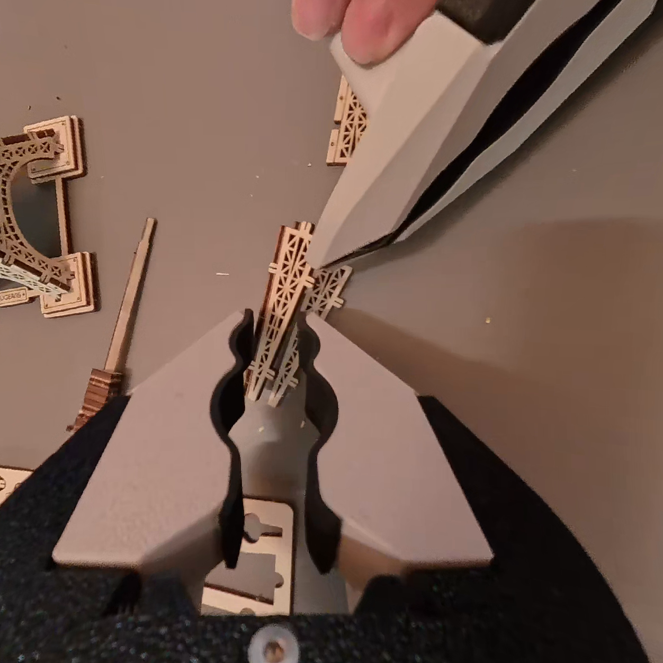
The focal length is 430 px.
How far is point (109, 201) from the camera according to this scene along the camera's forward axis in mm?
174

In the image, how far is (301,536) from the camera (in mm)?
156

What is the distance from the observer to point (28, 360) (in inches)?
6.81

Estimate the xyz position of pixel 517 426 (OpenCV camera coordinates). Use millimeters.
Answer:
(61, 33, 151)

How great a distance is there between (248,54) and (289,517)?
0.586ft

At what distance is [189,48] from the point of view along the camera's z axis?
0.174 metres

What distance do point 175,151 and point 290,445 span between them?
127 millimetres

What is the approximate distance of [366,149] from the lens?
105 millimetres

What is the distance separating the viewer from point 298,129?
0.167 m

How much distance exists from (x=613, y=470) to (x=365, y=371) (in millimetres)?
97

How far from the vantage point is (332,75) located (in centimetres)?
16.7

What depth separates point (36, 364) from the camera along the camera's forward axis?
0.566 ft

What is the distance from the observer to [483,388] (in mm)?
153

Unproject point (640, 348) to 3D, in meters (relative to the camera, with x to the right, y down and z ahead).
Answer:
(0.096, 0.006, 0.149)

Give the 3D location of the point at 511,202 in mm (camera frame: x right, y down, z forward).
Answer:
(59, -43, 157)
